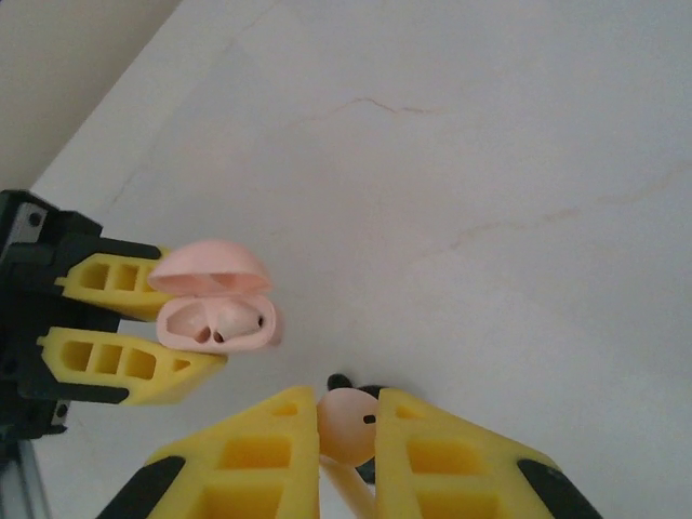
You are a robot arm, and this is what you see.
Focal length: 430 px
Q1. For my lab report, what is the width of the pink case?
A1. Looks like 4.3 cm.

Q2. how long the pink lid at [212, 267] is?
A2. I make the pink lid at [212, 267] about 3.9 cm.

